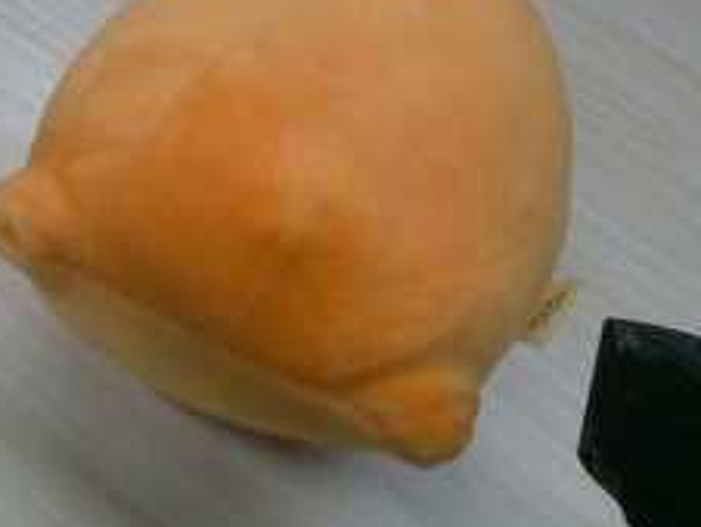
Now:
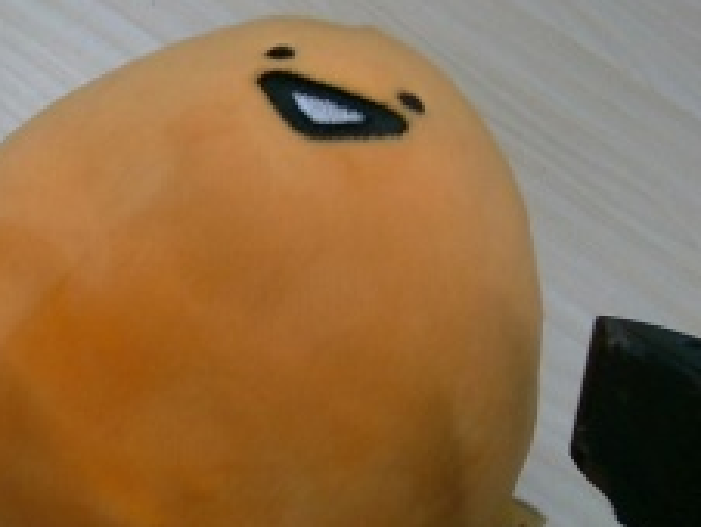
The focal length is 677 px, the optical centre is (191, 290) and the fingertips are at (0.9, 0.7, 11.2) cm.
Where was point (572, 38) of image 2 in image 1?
out of view
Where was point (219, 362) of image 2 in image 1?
[341, 112]
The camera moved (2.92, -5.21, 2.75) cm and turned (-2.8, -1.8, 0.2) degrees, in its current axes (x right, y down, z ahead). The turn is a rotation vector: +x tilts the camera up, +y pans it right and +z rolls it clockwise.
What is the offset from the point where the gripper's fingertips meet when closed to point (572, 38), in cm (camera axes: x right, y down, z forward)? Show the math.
In image 1: out of view, so can't triangulate
Depth ≈ 26.5 cm
Right of the camera ≈ 15.1 cm
Down from the camera ≈ -10.0 cm
From the fingertips = (right, down, depth) - fingertips = (15.1, -10.0, 26.5) - (0.9, 0.7, 11.2) = (14.2, -10.7, 15.3) cm
Is that point where the fingertips would close? no
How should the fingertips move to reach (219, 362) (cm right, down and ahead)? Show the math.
In image 1: (341, 112)
Lens distortion: small
Without the rotation = (341, 112) rotated by (2.8, 1.8, -0.2) degrees = (365, 74)
Disparity in y = 74 - 362 = -288 px
Pixels from centre = 74 - 290 = -216 px
Depth = (focal length · move down - pixels from centre · move ahead) / disparity = (677 · (-5.21) - (-216) · 2.75) / (-288) = (-3527.17 - (-594)) / (-288) = -2933.17 / (-288) = 10.2 cm
Right of the camera = (x - centre x) · depth / focal length = (219 - 191) · 10.2 / 677 = 0.4 cm
Down from the camera = (y - centre y) · depth / focal length = (362 - 290) · 10.2 / 677 = 1.1 cm
From the fingertips = (right, down, depth) - fingertips = (0.4, 1.1, 10.2) - (0.9, 0.7, 11.2) = (-0.5, 0.4, -1.0) cm
Is that point where the fingertips would close? yes
